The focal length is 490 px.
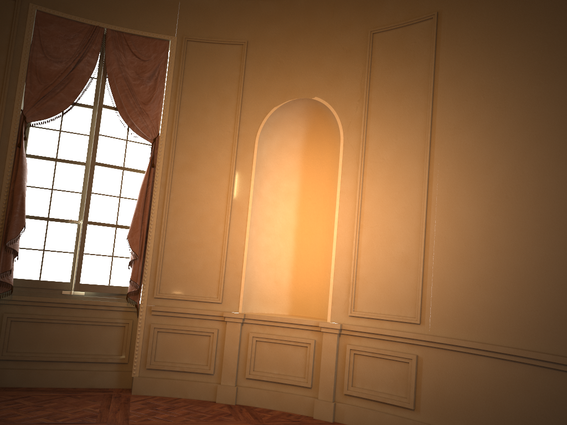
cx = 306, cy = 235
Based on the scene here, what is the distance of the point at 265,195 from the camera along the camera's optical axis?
530 cm

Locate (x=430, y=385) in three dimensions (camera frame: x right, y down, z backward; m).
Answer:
(1.02, 1.24, -4.05)

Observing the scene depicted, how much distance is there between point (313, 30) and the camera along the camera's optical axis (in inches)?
203

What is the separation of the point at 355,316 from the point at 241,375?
52.1 inches

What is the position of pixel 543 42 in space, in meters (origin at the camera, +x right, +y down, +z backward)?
(1.77, -1.44, -3.67)

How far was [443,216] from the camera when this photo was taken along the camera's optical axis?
164 inches

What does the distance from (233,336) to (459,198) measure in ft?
8.29

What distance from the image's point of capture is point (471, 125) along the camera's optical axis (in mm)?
4092

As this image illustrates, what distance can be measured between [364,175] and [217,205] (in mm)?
1558

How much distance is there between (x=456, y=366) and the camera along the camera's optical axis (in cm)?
391

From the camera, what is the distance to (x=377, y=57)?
189 inches

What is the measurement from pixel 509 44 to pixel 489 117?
588mm

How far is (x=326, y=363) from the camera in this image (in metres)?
4.58

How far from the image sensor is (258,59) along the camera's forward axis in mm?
5259

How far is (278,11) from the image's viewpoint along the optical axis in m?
5.29

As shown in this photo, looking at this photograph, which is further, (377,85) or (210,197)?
(210,197)

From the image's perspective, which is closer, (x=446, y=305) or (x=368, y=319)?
(x=446, y=305)

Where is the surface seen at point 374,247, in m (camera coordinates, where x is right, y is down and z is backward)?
(0.63, 0.11, -4.55)

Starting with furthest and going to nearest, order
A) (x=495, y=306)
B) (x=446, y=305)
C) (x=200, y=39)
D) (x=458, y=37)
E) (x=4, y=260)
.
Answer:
(x=200, y=39), (x=4, y=260), (x=458, y=37), (x=446, y=305), (x=495, y=306)

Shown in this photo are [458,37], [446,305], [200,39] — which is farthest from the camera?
[200,39]

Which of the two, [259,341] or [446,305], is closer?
[446,305]

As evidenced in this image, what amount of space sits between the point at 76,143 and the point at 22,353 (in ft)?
7.21

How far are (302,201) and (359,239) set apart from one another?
1.05 m
